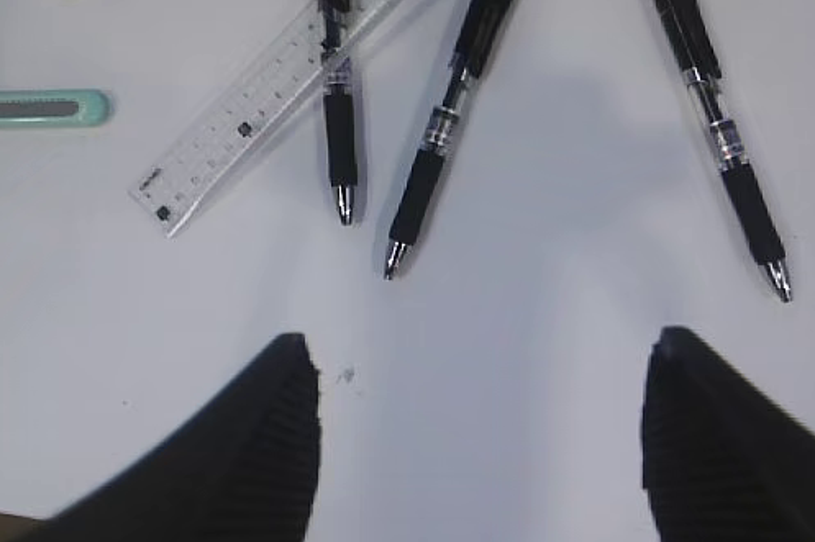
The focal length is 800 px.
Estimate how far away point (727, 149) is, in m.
0.311
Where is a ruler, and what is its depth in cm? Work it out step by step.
Position in the image: (279, 81)
Edge pixels: (259, 56), (305, 101)
Size in pixels = √((305 − 259)² + (101 − 56)²) = 64 px
Physical size ≈ 2.9 cm
Depth = focal length × physical size / size in pixels = 800 × 2.9 / 64 = 36.2 cm
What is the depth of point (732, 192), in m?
0.312
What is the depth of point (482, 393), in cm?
31.8
